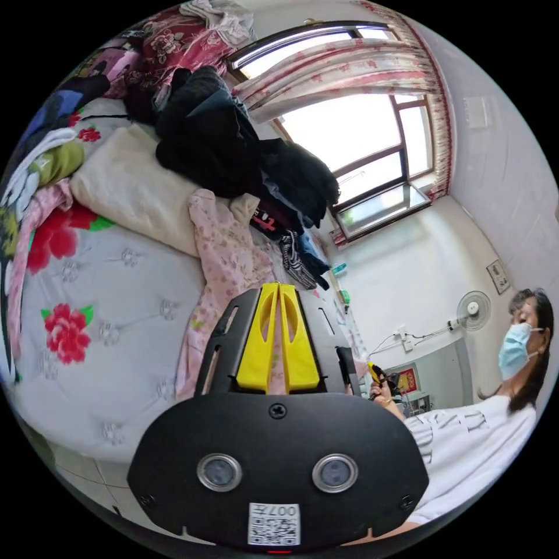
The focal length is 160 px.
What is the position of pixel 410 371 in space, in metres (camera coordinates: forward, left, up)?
(2.962, -3.194, -2.130)

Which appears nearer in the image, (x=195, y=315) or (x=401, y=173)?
(x=195, y=315)

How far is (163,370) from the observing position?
204mm

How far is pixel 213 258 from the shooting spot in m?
0.388

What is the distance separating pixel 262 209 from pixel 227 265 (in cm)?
32.8

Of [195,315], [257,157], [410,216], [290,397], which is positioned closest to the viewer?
[290,397]

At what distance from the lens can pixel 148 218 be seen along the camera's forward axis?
0.247m

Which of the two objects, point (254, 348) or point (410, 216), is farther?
point (410, 216)

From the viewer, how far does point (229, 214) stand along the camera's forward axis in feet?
1.587

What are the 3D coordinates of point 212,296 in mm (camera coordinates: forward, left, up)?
(365, 160, -26)

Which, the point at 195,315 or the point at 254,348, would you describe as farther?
the point at 195,315

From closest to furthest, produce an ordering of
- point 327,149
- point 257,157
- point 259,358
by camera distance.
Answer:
point 259,358 → point 257,157 → point 327,149

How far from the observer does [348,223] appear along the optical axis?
82.77 inches

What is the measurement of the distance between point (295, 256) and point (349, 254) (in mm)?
1702

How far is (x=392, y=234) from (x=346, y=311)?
129.0 cm

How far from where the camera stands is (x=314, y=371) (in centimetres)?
6.6

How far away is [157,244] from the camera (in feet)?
0.914

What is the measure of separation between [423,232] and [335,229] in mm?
1314

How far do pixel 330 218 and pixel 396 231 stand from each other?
0.980 m

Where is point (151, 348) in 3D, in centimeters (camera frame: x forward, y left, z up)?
(20.4, 20.9, -10.3)

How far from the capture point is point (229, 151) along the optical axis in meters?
0.405

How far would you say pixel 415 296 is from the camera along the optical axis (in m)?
1.617

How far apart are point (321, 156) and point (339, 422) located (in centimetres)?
212.1
